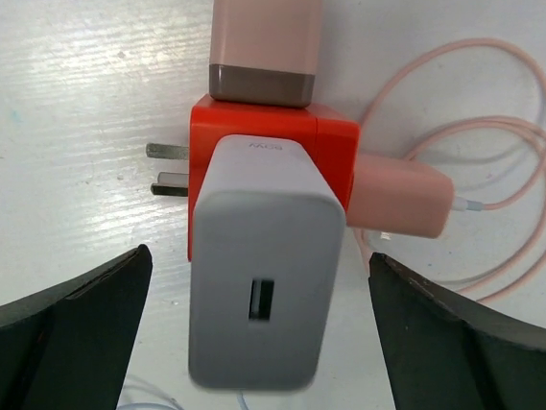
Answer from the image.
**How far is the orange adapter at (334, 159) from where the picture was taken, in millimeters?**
131 millimeters

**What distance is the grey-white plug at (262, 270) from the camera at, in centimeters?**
8.2 centimeters

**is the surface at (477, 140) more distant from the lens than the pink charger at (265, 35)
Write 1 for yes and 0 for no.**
1

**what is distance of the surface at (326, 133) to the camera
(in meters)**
0.128 meters

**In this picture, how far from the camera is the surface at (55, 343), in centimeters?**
8.4 centimeters

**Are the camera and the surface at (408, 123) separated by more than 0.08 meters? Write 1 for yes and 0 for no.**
1

